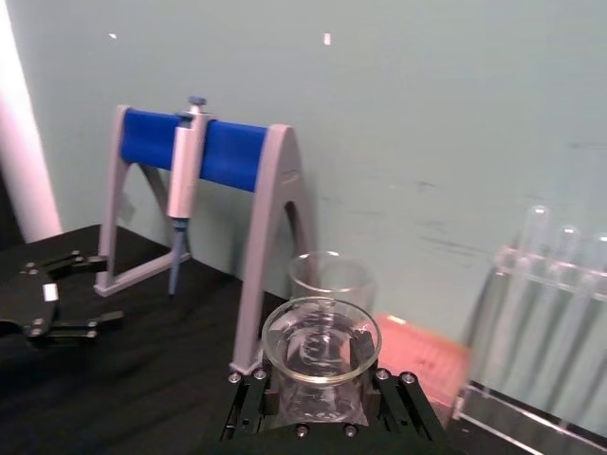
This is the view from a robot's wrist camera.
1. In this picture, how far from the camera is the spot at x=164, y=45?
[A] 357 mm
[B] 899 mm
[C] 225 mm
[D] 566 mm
[D]
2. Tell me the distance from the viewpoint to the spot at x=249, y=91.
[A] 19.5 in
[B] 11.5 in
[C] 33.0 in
[A]
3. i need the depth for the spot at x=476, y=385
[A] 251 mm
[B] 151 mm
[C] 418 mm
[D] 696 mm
[C]
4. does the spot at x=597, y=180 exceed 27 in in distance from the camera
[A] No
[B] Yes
[A]
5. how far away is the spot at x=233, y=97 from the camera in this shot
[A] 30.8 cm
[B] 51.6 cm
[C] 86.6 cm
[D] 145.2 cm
[B]
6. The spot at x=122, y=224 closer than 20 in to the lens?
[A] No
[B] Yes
[A]
